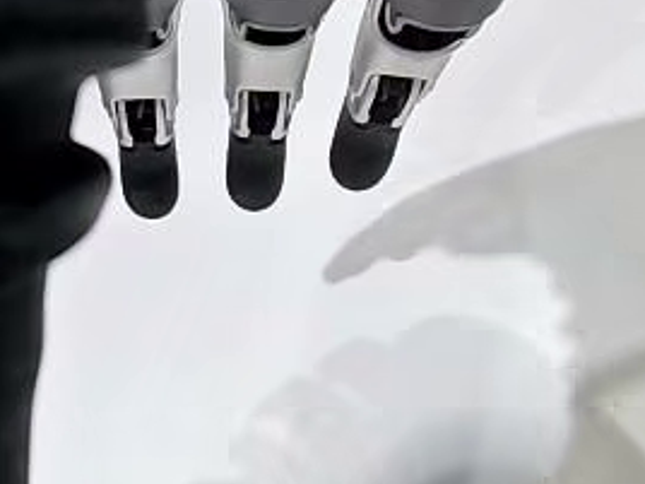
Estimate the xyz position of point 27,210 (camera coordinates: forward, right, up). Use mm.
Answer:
(54, -23, 2)

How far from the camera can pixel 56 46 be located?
0.054m

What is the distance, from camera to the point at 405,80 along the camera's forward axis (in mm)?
134

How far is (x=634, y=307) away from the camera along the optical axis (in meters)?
0.180

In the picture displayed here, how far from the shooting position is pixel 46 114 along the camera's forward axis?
56 millimetres

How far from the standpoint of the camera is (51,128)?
5.7cm

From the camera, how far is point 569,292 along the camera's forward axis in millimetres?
189

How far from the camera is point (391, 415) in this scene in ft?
0.664

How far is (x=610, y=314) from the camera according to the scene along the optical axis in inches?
7.19

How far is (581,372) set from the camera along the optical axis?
18.3cm
